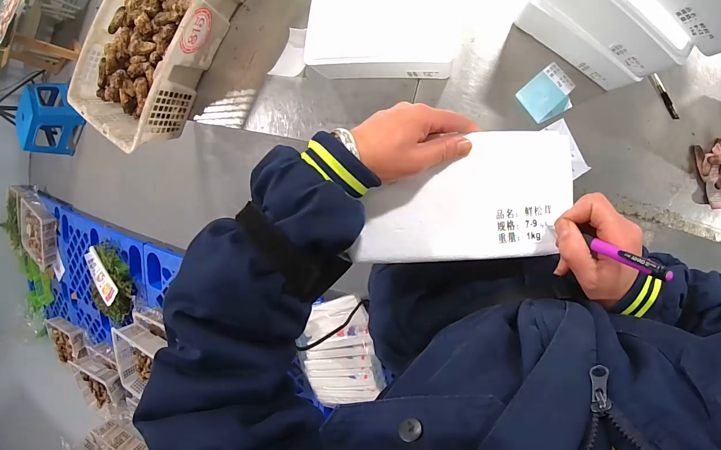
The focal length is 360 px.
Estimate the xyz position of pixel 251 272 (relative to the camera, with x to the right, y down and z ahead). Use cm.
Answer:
(-7.6, 3.2, 23.4)

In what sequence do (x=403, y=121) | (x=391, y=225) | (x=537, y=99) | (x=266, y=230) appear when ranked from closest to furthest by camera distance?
(x=266, y=230), (x=403, y=121), (x=391, y=225), (x=537, y=99)

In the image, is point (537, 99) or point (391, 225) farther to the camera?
point (537, 99)

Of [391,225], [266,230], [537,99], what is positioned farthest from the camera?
[537,99]

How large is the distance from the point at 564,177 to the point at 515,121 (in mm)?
300

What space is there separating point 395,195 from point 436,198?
37 mm

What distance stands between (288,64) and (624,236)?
1.968 ft

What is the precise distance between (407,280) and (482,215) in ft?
0.474

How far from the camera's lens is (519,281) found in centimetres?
34.3

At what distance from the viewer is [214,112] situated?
67.0 centimetres

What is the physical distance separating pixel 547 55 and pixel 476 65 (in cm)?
13.4

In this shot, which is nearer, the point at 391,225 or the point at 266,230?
the point at 266,230

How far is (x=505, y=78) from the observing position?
54.1 cm

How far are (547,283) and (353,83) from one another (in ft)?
1.486

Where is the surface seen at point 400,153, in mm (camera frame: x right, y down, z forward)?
(30, -56, 273)

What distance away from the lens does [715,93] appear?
42.6 cm

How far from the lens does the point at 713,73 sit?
0.417 meters

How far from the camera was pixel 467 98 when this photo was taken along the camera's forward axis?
1.846 feet

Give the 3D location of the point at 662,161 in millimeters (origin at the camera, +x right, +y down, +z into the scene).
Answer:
(577, -125, 496)

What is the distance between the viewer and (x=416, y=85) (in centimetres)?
58.1

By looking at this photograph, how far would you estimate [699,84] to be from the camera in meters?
0.432

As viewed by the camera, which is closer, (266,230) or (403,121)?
(266,230)

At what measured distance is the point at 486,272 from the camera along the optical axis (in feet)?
1.188
